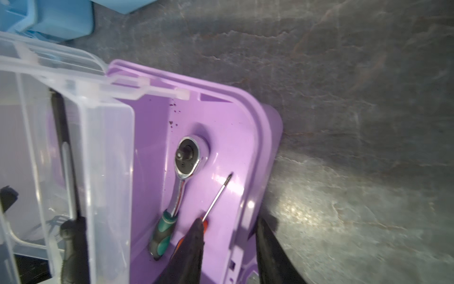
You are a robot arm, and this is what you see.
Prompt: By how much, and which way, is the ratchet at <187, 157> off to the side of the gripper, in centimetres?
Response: 3.8 centimetres to the left.

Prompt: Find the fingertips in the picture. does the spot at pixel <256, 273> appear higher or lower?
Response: Lower.

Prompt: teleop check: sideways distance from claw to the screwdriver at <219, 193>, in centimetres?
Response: 0.9 centimetres to the left.

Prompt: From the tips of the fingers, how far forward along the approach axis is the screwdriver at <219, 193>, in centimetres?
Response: About 6.1 centimetres.

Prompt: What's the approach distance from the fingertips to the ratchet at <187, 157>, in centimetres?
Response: About 6.3 centimetres.

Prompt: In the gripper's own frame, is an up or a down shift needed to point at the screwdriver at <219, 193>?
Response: Down.

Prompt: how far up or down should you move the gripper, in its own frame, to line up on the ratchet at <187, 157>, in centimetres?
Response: 0.6 centimetres up.

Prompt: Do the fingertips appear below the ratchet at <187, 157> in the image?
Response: Yes.

